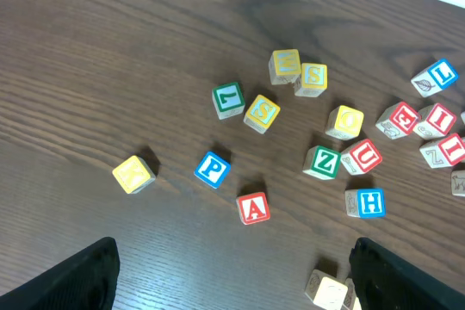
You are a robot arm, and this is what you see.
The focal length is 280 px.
sensor-to-yellow-topped cube located at x=285, y=65 distance: 32.3 cm.
the yellow cube located at x=262, y=113 physical width: 3.0 cm.
range to the yellow cube located at x=262, y=113: 31.4 cm.
